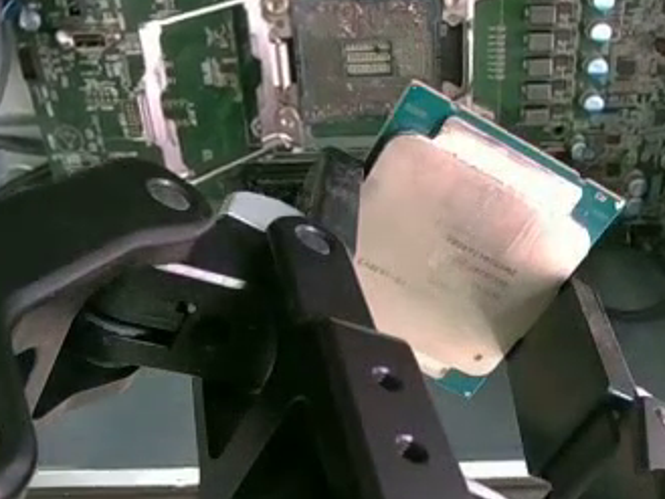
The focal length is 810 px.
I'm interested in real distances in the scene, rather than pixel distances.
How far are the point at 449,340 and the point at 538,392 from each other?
0.021m

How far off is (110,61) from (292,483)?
0.296m

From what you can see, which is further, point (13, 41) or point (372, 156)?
point (13, 41)

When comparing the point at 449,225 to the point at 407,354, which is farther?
the point at 449,225

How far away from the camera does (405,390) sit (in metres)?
0.086

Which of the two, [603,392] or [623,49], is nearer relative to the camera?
[603,392]

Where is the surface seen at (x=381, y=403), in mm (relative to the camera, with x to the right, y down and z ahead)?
(5, 16, 81)

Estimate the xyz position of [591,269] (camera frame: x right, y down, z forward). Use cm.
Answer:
(11.5, 0.9, 35.0)

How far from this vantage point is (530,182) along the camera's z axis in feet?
0.455

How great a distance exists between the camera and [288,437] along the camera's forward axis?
87 millimetres

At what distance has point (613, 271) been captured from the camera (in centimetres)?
34.6

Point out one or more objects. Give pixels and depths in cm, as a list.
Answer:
- black socket (352,41): 32.7 cm
- cpu (480,231): 14.3 cm

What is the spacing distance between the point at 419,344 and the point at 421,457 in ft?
0.254

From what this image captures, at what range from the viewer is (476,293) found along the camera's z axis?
14.9 cm

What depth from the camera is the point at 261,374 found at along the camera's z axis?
11.0 cm

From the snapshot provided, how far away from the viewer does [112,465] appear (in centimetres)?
25.1

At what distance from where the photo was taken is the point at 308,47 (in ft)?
1.078

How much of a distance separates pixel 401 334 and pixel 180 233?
0.212 ft
